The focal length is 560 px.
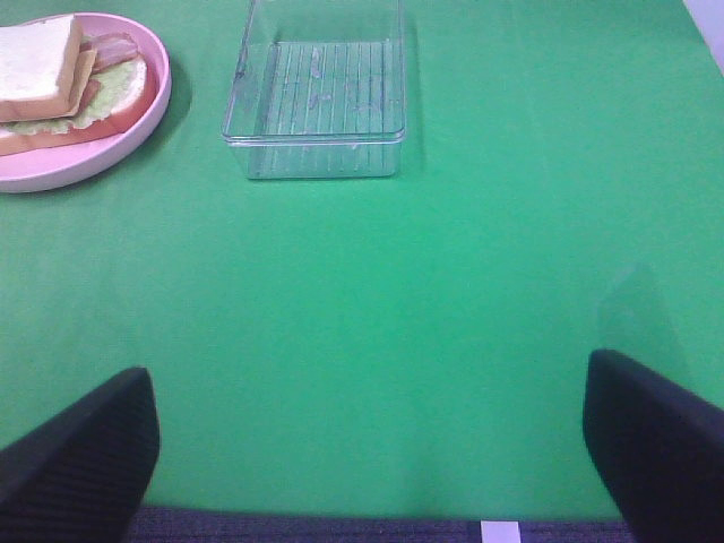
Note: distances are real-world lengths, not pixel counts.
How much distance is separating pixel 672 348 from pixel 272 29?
43.3cm

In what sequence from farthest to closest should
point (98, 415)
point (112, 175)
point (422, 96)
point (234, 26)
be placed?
point (234, 26) > point (422, 96) > point (112, 175) > point (98, 415)

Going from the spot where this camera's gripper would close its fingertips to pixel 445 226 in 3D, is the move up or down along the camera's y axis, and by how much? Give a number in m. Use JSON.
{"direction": "up", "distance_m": 0.049}

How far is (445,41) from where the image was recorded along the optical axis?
52.1 centimetres

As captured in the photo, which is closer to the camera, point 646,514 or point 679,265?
point 646,514

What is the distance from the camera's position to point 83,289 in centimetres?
38.7

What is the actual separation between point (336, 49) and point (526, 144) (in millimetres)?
199

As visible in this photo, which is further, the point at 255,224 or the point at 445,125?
the point at 445,125

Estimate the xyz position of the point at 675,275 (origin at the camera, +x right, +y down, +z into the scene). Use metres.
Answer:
(0.204, 0.016, 0.372)

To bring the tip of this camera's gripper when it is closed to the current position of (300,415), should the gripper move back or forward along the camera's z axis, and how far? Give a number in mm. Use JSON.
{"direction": "forward", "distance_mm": 210}

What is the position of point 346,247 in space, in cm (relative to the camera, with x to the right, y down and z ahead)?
(-1.1, -0.3, 39.7)

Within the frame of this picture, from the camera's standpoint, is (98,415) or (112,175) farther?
(112,175)

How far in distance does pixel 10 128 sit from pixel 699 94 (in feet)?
1.808

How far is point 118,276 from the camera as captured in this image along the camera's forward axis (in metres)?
0.391

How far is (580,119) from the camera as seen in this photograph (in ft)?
1.496

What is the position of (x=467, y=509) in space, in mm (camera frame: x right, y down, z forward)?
(56, 135, 299)

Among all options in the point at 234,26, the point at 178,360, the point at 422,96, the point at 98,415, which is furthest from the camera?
the point at 234,26

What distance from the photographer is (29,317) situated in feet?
1.234

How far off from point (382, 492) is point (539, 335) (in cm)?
13.4

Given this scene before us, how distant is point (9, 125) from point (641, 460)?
1.626ft

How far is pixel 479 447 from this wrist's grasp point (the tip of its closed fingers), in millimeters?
220

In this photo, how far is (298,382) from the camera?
13.47 inches

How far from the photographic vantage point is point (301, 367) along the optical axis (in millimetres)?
348

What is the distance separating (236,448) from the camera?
32.2 centimetres

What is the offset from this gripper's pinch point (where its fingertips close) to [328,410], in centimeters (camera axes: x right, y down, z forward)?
(-2.0, 6.2, 21.2)

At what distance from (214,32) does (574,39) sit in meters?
0.334

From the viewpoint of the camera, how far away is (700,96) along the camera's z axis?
1.525 feet
